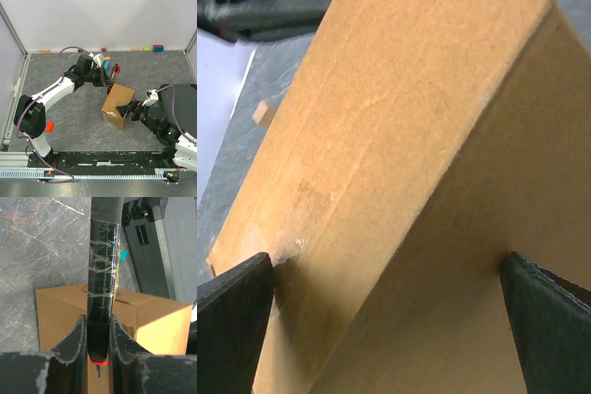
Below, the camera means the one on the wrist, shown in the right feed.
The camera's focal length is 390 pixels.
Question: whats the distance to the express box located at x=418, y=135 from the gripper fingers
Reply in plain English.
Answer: Measured at the fingertips, my distance to the express box located at x=418, y=135 is 0.055 m.

